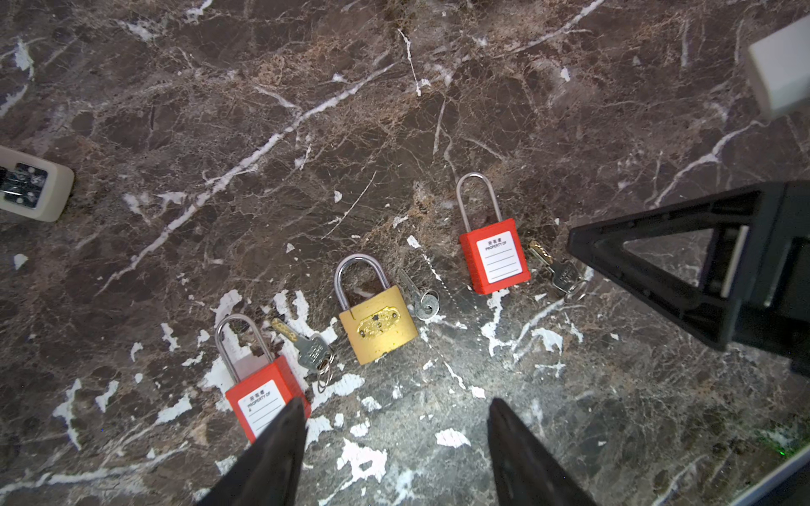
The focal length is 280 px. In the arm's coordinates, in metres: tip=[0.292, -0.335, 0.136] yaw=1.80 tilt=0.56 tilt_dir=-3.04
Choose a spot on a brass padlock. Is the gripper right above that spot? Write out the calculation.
Brass padlock: pixel (376, 324)
Spot straight below the gripper: (378, 344)
Error right in the picture ≈ -0.002 m
Error up in the picture ≈ 0.013 m
Picture right, in the arm's axes = (cos(yaw), sin(yaw)) = (cos(1.80), sin(1.80)) = (-0.227, 0.974)
Picture up, in the arm's axes = (-sin(yaw), cos(yaw)) = (-0.974, -0.227)
Move = error right × picture right + error up × picture up = -0.002 × (-0.227, 0.974) + 0.013 × (-0.974, -0.227) = (-0.012, -0.005) m
New position = tip + move = (0.292, -0.335) + (-0.012, -0.005) = (0.280, -0.340) m
Length of the move = √((-0.012)² + (-0.005)²) = 0.013 m
Lined up (within 0.02 m)? 0.013 < 0.02, so yes
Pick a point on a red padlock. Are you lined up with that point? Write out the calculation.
Red padlock: pixel (258, 394)
Spot straight below the gripper: (378, 344)
Error right in the picture ≈ -0.081 m
Error up in the picture ≈ -0.030 m
Picture right, in the arm's axes = (cos(yaw), sin(yaw)) = (cos(1.80), sin(1.80)) = (-0.227, 0.974)
Picture up, in the arm's axes = (-sin(yaw), cos(yaw)) = (-0.974, -0.227)
Move = error right × picture right + error up × picture up = -0.081 × (-0.227, 0.974) + (-0.030) × (-0.974, -0.227) = (0.048, -0.072) m
New position = tip + move = (0.292, -0.335) + (0.048, -0.072) = (0.340, -0.407) m
Length of the move = √(0.048² + (-0.072)²) = 0.087 m
Lined up (within 0.02 m)? 0.087 ≥ 0.02, so no
